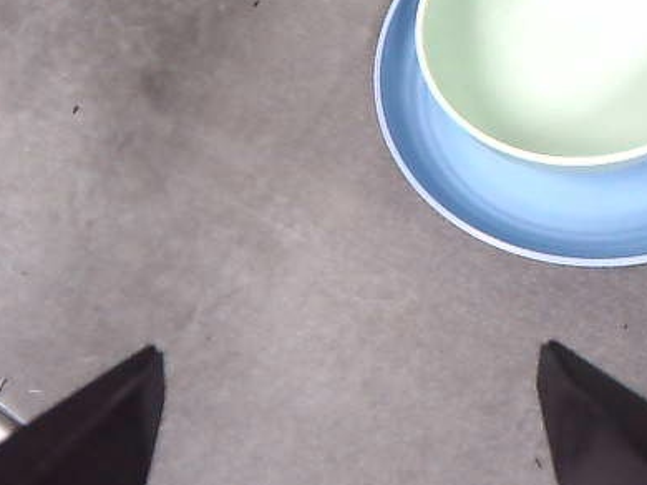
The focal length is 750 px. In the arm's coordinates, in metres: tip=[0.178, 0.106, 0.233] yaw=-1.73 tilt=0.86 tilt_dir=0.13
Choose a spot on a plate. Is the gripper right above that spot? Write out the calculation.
Plate: pixel (603, 216)
Spot straight below the gripper: (510, 478)
Gap right in the picture: about 0.051 m
Gap up in the picture: about 0.107 m
Picture right, in the arm's axes = (cos(yaw), sin(yaw)) = (cos(-1.73), sin(-1.73)) = (-0.159, -0.987)
Picture up, in the arm's axes = (-sin(yaw), cos(yaw)) = (0.987, -0.159)
Move = gap right * picture right + gap up * picture up = 0.051 * (-0.159, -0.987) + 0.107 * (0.987, -0.159) = (0.097, -0.067) m
Target = tip + move = (0.178, 0.106) + (0.097, -0.067) = (0.275, 0.039) m
Length of the move = sqrt(0.097^2 + (-0.067)^2) = 0.118 m
Lined up (within 0.02 m)? 0.118 >= 0.02, so no
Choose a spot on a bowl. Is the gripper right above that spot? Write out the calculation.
Bowl: pixel (589, 17)
Spot straight below the gripper: (510, 478)
Gap right in the picture: about 0.058 m
Gap up in the picture: about 0.215 m
Picture right, in the arm's axes = (cos(yaw), sin(yaw)) = (cos(-1.73), sin(-1.73)) = (-0.159, -0.987)
Picture up, in the arm's axes = (-sin(yaw), cos(yaw)) = (0.987, -0.159)
Move = gap right * picture right + gap up * picture up = 0.058 * (-0.159, -0.987) + 0.215 * (0.987, -0.159) = (0.203, -0.091) m
Target = tip + move = (0.178, 0.106) + (0.203, -0.091) = (0.381, 0.015) m
Length of the move = sqrt(0.203^2 + (-0.091)^2) = 0.222 m
Lined up (within 0.02 m)? 0.222 >= 0.02, so no
